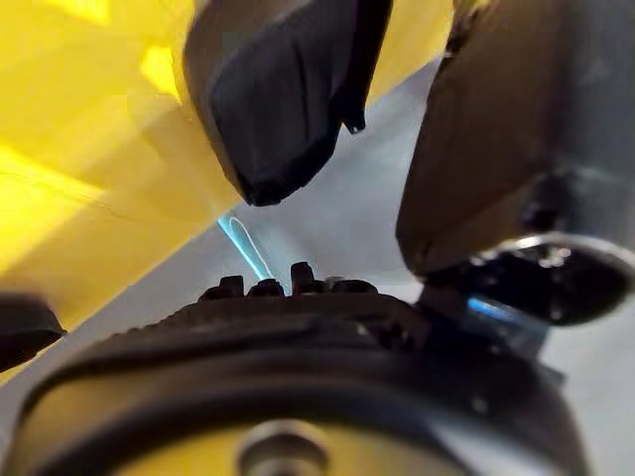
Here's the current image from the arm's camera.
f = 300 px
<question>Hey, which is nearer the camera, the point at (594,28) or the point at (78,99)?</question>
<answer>the point at (594,28)</answer>
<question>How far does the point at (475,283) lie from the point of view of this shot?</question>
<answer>5.2cm</answer>
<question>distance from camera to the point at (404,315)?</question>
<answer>6.3cm</answer>
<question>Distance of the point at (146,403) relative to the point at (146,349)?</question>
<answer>1.2cm</answer>
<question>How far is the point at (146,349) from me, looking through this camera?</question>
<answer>5.8cm</answer>
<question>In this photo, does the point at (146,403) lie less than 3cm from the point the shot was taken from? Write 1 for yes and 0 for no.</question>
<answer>0</answer>
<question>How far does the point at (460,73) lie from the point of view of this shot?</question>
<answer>6.6cm</answer>
